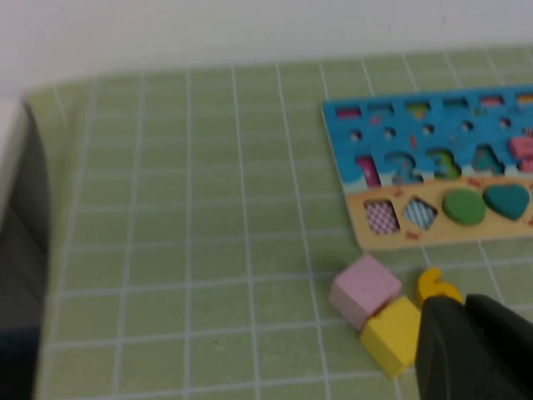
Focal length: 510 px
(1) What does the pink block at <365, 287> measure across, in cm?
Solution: Roughly 4.9 cm
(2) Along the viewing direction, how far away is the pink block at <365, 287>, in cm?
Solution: Roughly 37.5 cm
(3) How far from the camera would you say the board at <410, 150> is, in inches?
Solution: Roughly 20.4 in
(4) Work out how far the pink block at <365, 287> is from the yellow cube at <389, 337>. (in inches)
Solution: Roughly 1.6 in
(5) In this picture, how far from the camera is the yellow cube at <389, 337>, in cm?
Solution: Roughly 35.1 cm
